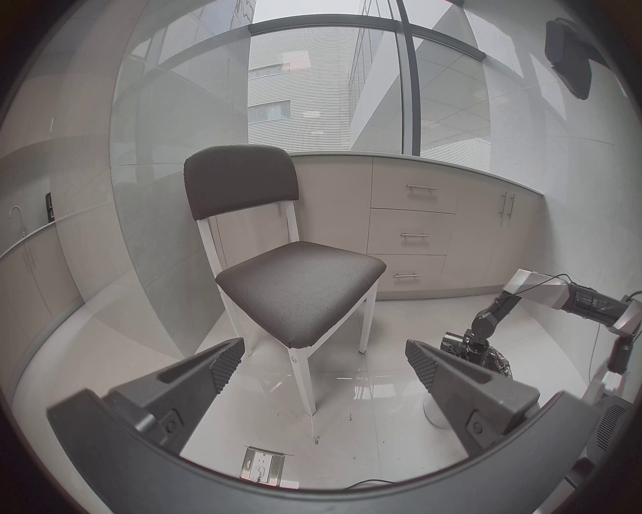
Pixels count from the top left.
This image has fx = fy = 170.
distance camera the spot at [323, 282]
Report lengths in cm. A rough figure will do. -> 40 centimetres
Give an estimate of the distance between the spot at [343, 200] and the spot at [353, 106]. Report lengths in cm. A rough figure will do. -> 79 centimetres
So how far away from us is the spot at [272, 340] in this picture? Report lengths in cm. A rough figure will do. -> 75 centimetres
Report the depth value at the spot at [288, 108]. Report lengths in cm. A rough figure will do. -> 96 centimetres
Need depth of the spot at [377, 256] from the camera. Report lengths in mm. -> 834 millimetres
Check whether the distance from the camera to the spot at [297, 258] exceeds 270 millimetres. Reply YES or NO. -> YES
